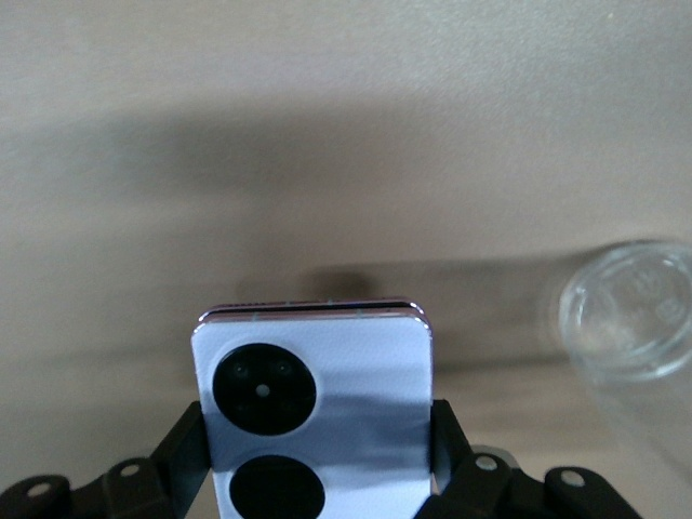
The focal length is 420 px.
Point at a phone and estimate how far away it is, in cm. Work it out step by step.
Position in the image: (316, 389)
Edge pixels: (202, 408), (429, 408)
Apparent span = 429 − 202 = 227 px
Physical span ≈ 7.0 cm
Distance = focal length × physical span ÷ apparent span = 420 × 7.0 ÷ 227 = 13.0 cm
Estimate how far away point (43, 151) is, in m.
0.158
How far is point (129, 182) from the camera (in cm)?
16.0
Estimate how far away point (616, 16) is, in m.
0.132
